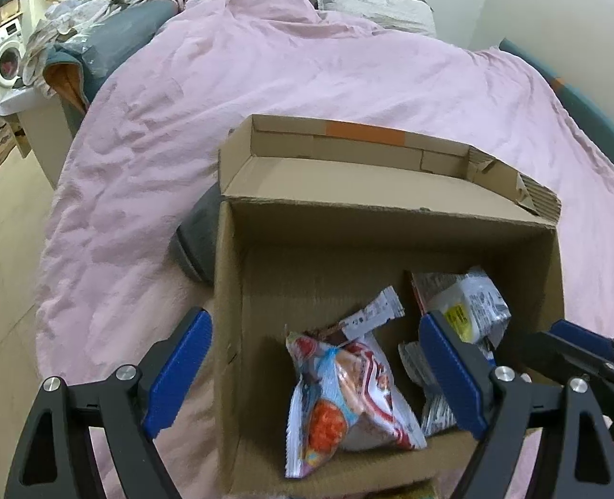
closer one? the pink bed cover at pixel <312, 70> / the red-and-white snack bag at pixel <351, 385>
the red-and-white snack bag
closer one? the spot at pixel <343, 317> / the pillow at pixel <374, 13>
the spot at pixel <343, 317>
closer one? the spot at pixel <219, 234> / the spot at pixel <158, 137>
the spot at pixel <219, 234>
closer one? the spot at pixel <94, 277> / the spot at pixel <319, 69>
the spot at pixel <94, 277>
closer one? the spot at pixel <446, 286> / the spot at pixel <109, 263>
the spot at pixel <446, 286>
